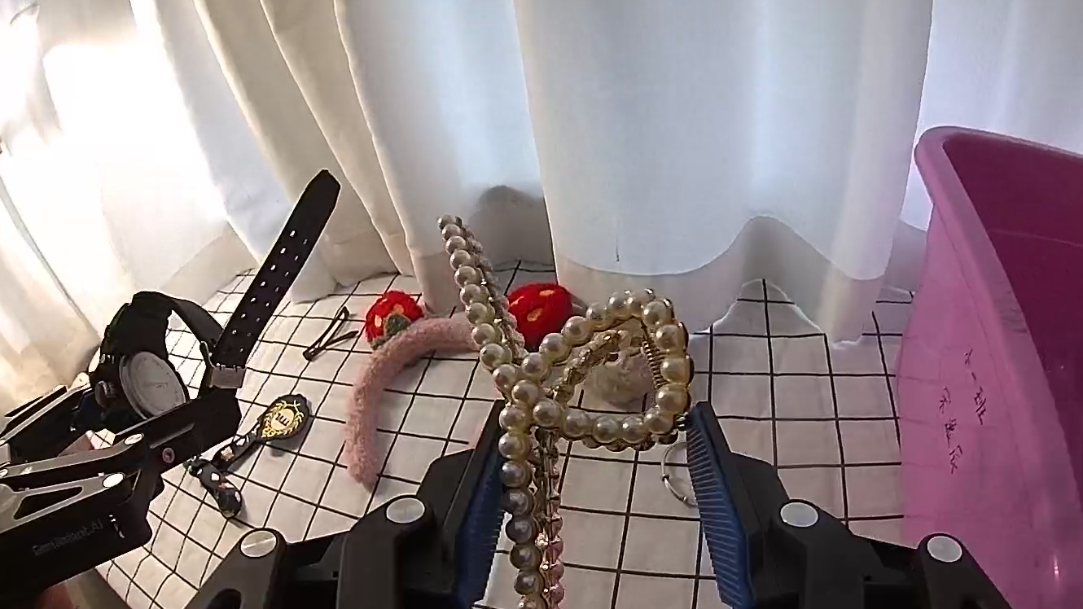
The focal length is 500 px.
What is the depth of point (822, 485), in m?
0.288
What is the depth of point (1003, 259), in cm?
26.7
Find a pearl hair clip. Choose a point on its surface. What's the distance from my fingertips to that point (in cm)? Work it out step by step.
Where the fingertips would meet: pixel (605, 439), depth ≈ 12.9 cm
Pearl hair clip: pixel (537, 384), depth ≈ 10.3 cm
Forward = object depth - fingertip depth = 10.3 - 12.9 = -2.6 cm
Right of the fingertips ≈ -1.4 cm
Down from the fingertips ≈ -1.9 cm
Total distance = √(forward² + right² + down²) = √((-2.6)² + (-1.4)² + (-1.9)²) = 3.5 cm
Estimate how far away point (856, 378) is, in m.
0.341
